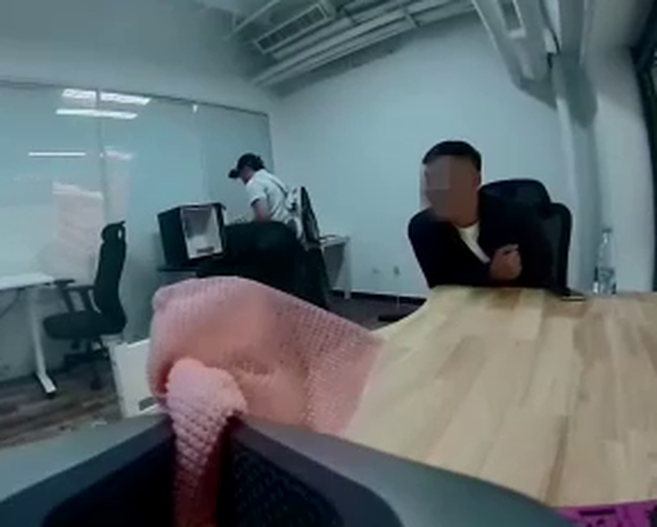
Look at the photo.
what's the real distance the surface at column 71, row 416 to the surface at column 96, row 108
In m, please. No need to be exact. That's roughly 2.47 meters.
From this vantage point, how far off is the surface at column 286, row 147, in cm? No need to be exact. 411 centimeters.
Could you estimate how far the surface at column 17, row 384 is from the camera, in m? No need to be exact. 1.68 meters.
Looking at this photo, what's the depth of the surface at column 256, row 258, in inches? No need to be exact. The depth is 51 inches.
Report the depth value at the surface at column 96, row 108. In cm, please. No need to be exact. It's 229 centimeters away.
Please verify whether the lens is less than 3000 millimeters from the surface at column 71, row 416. yes
